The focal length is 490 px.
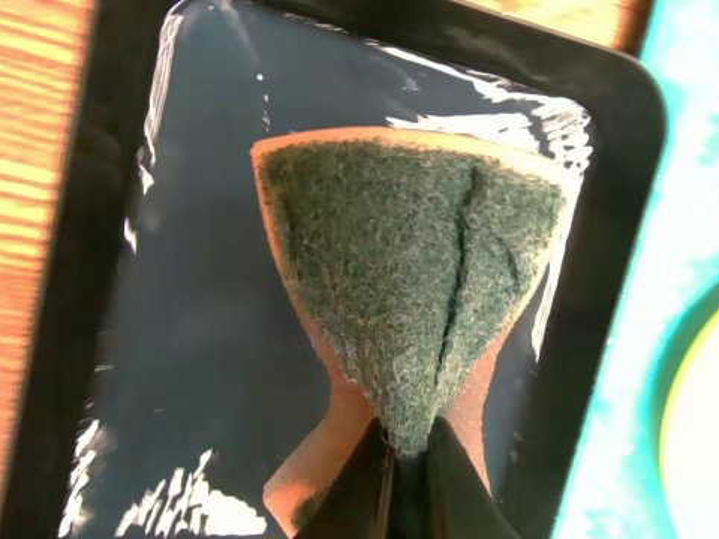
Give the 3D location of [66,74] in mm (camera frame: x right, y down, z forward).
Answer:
(-107, -72, 189)

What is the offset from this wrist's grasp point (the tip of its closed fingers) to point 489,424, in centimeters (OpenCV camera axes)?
(4.7, 3.3, 10.9)

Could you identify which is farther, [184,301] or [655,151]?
[184,301]

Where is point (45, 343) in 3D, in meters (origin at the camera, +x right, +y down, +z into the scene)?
(-0.100, 0.024, 0.166)

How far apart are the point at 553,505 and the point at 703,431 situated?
0.305ft

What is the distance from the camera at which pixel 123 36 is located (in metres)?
0.166

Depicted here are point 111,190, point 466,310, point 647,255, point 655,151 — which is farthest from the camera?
point 647,255

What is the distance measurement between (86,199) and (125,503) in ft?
0.399

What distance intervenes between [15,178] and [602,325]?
0.223 meters

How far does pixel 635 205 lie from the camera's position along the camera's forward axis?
0.535 feet

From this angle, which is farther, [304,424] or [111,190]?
[304,424]

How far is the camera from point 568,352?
185 millimetres

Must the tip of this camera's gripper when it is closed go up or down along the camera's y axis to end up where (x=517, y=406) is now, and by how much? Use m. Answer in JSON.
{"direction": "down", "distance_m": 0.025}

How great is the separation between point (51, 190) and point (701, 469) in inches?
11.83

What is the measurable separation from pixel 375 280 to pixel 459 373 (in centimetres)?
2.3

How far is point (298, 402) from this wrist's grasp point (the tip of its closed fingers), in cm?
11.2

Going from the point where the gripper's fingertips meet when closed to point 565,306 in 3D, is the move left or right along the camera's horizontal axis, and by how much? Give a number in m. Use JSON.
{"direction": "right", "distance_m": 0.076}

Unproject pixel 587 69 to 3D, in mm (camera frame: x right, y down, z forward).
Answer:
(80, -70, 162)

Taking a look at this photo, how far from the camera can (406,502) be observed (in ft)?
0.258

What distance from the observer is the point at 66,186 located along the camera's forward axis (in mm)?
159

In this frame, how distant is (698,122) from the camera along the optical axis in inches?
7.64

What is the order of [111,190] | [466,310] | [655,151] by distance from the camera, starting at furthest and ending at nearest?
[111,190]
[655,151]
[466,310]

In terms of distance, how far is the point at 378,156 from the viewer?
85 millimetres

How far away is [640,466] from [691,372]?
0.162 feet

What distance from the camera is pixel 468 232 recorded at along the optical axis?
0.084 metres

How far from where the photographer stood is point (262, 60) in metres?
0.184
